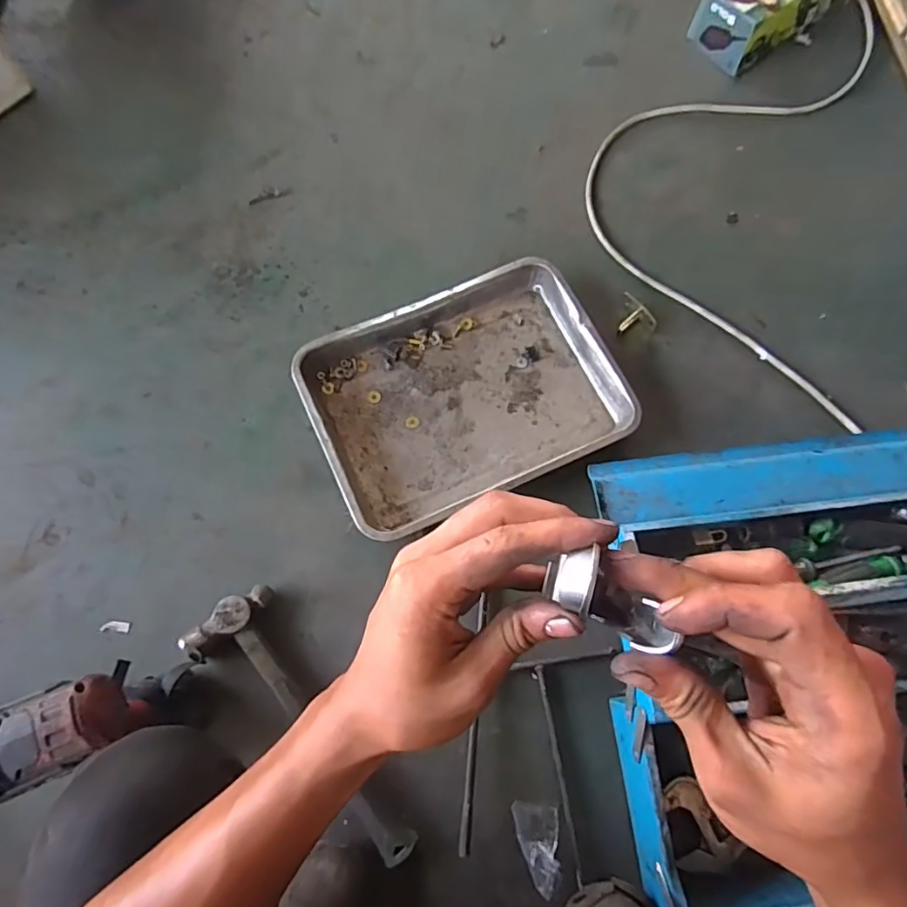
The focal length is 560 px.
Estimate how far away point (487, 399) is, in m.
0.721
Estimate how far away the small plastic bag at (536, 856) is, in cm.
61.2
